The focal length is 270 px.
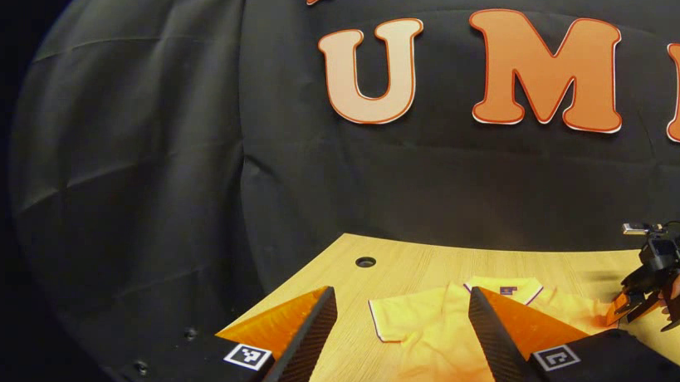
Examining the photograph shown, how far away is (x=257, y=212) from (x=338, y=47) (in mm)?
666

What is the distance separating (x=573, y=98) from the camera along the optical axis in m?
0.377

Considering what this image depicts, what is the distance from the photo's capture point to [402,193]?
73.0 cm

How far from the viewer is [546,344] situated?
0.216ft

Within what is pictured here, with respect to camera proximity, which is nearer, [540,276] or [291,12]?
[540,276]

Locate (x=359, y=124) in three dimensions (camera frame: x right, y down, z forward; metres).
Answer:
(0.051, -0.210, 0.714)

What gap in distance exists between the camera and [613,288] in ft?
1.071

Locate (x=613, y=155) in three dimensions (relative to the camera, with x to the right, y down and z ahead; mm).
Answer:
(627, -86, 365)

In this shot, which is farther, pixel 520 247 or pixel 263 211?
pixel 263 211

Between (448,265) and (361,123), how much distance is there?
0.498 metres

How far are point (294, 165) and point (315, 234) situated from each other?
27.3 centimetres

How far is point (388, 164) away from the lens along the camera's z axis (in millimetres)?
722

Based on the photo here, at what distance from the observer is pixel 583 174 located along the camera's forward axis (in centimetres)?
43.2

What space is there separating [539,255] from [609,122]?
453mm

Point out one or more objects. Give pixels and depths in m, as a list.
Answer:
- shirt (445, 371): 0.309 m
- collar (505, 286): 0.484 m
- desk (412, 259): 0.688 m

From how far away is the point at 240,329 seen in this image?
4.14 inches

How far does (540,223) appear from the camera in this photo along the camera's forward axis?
546 millimetres
